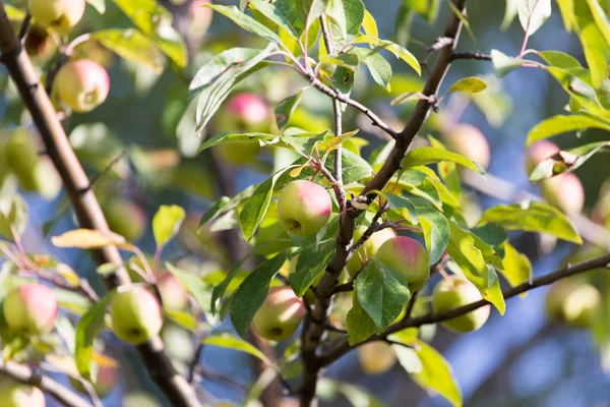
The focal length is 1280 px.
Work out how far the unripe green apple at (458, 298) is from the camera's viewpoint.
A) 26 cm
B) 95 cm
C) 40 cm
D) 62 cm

B

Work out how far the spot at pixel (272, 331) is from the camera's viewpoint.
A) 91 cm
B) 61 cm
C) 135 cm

A

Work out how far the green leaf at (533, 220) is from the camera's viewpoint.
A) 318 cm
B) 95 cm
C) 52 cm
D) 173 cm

B

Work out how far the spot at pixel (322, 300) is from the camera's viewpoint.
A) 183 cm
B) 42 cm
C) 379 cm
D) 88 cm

D

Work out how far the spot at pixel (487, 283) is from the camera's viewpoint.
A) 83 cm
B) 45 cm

A

